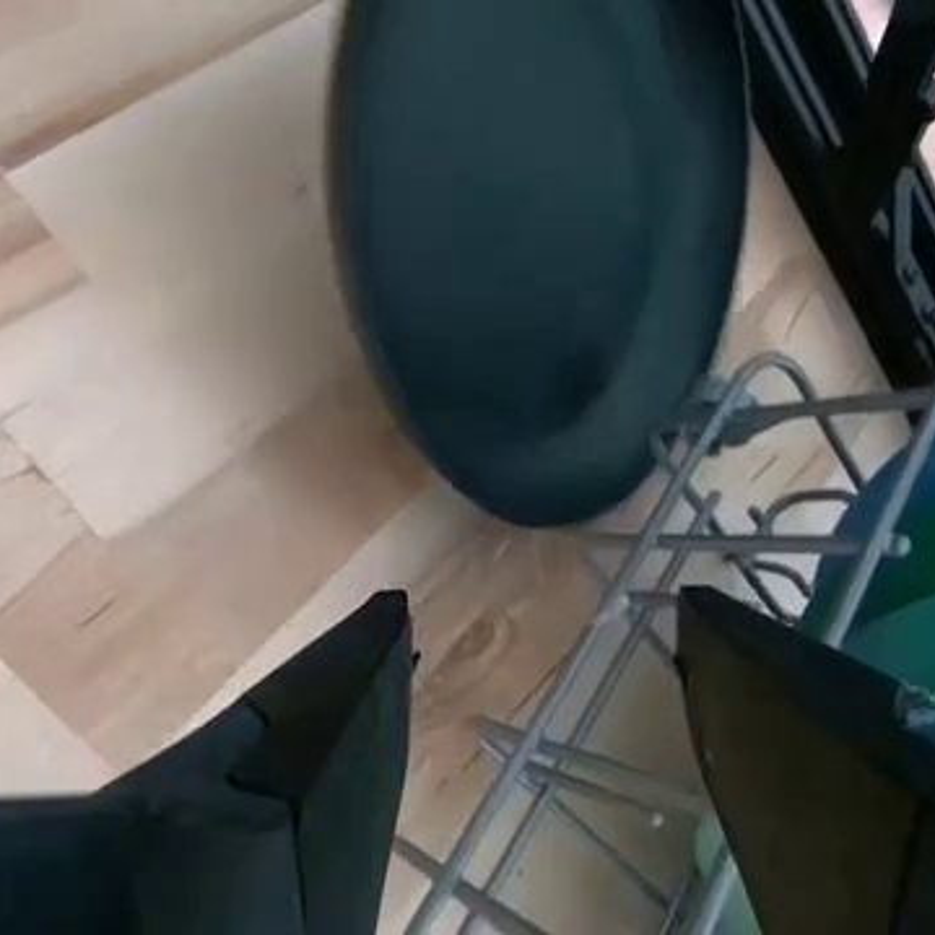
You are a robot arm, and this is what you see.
What is the depth value of the black plate @ [575, 190]?
~271 mm.

how far sideways is the black plate @ [575, 190] from the tool tip
Right 27 mm.

How much higher or lower than the tool line is the black plate @ [575, 190], as seen by the wrist camera?
Up 46 mm.

